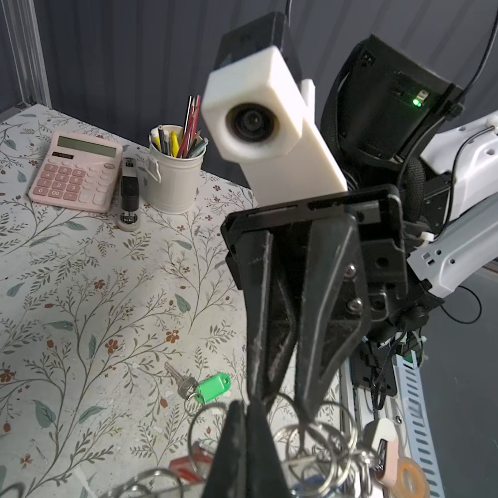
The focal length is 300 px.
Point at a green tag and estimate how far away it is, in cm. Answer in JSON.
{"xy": [215, 386], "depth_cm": 38.0}
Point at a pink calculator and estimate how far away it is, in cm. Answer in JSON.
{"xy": [80, 171], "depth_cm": 51.9}
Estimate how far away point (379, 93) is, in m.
0.18
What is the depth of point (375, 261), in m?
0.16
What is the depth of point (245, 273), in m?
0.15
